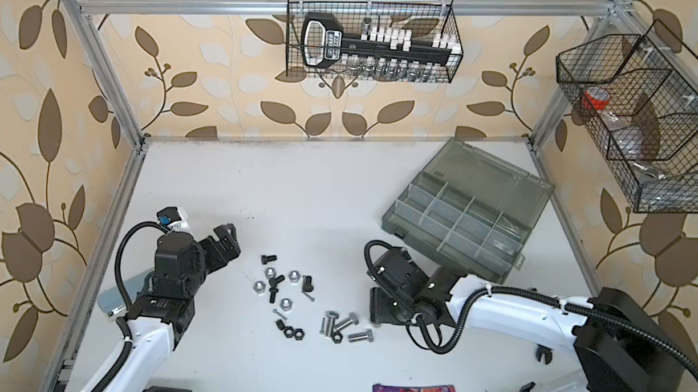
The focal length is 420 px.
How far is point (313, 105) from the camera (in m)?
1.170
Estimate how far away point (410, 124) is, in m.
1.219
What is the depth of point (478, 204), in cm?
106.2
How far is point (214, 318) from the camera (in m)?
1.075
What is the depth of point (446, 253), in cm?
98.8
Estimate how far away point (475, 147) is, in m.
1.200
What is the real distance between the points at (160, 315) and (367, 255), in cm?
34.2
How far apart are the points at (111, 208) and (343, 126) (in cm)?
68.5
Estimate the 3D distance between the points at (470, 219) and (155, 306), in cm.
71.4
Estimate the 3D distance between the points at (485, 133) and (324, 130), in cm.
48.3
